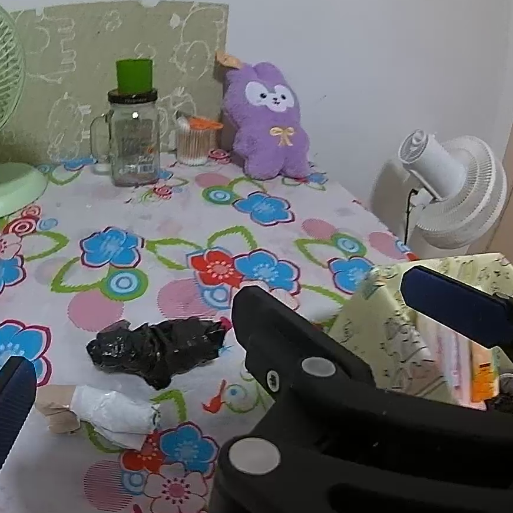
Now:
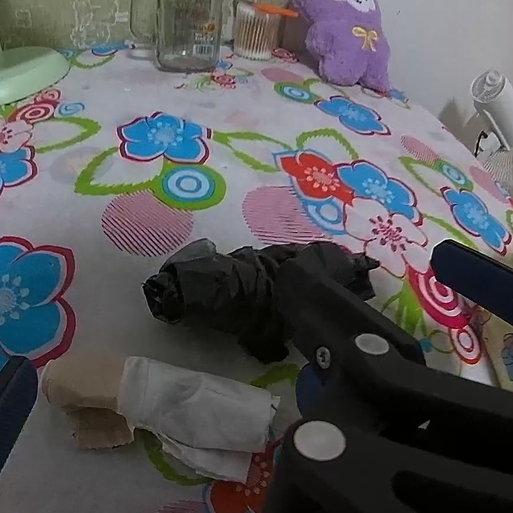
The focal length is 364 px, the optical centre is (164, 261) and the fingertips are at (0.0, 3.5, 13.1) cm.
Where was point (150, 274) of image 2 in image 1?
[90, 340]
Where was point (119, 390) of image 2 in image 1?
[71, 400]
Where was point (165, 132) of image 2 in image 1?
[112, 243]
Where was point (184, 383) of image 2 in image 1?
[105, 397]
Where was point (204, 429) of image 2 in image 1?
[117, 421]
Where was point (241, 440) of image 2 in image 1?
[138, 427]
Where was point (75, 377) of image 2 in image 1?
[50, 396]
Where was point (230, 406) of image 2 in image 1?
[129, 408]
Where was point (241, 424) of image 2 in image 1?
[138, 419]
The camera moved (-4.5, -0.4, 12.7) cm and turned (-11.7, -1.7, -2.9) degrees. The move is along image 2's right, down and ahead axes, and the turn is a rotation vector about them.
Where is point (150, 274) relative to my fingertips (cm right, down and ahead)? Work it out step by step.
Same point in image 1: (90, 340)
Lens distortion: too large to triangulate
Depth: about 18.7 cm
Right of the camera = (x - centre x) * depth / focal length = (150 - 164) * 18.7 / 364 = -0.7 cm
Down from the camera = (y - centre y) * depth / focal length = (274 - 261) * 18.7 / 364 = 0.7 cm
From the fingertips = (right, down, depth) - fingertips = (-0.7, 0.7, 18.7) - (0.0, 3.5, 13.1) = (-0.7, -2.8, 5.6) cm
If I closed now, would that point be between the fingertips? no
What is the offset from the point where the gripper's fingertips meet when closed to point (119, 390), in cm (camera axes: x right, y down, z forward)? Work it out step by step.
Same point in image 1: (71, 400)
Lens distortion: too large to triangulate
Depth: about 12.7 cm
Right of the camera: about -1.7 cm
Down from the camera: about 4.7 cm
From the fingertips = (right, down, depth) - fingertips = (-1.7, 4.7, 12.7) - (0.0, 3.5, 13.1) = (-1.7, 1.2, -0.4) cm
If I closed now, would that point be between the fingertips? maybe
